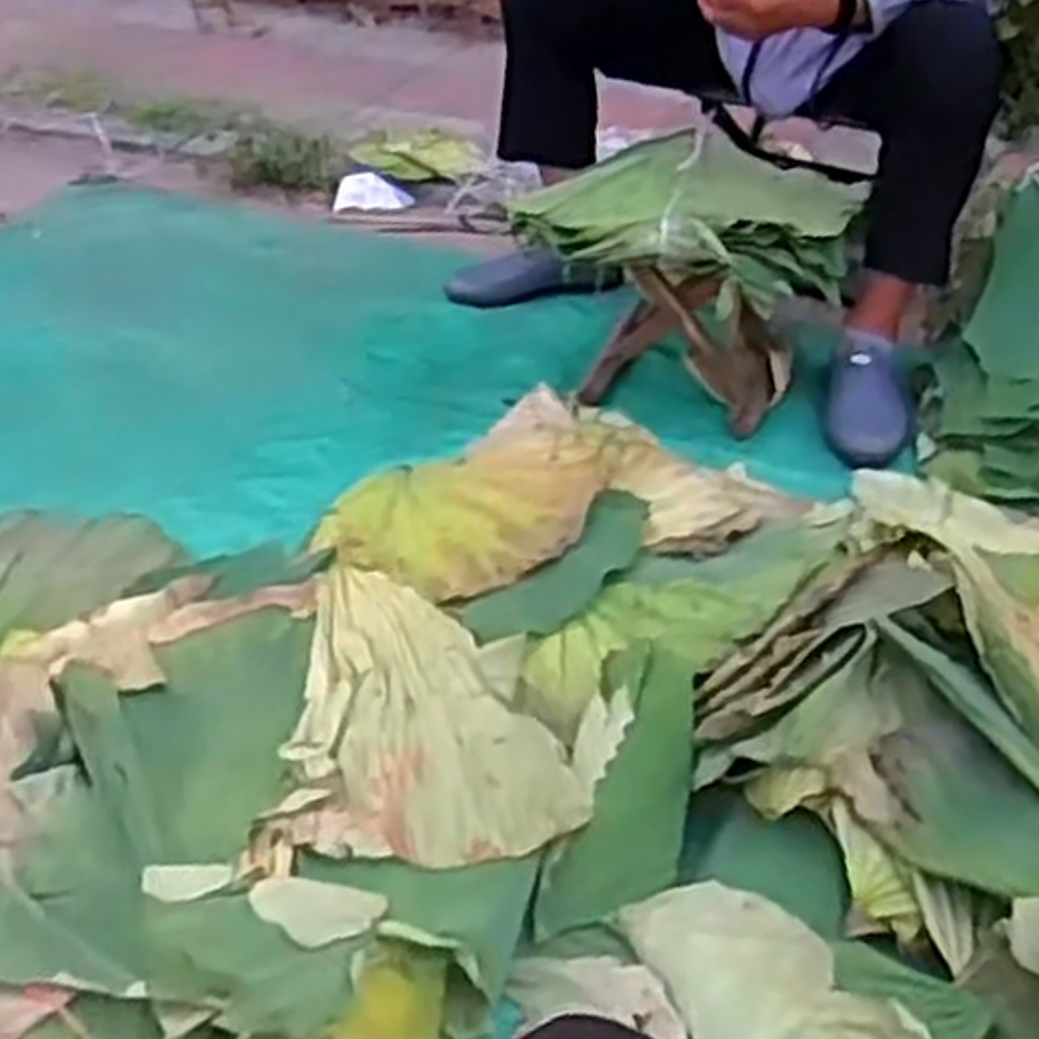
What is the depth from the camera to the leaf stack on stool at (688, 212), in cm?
175.6
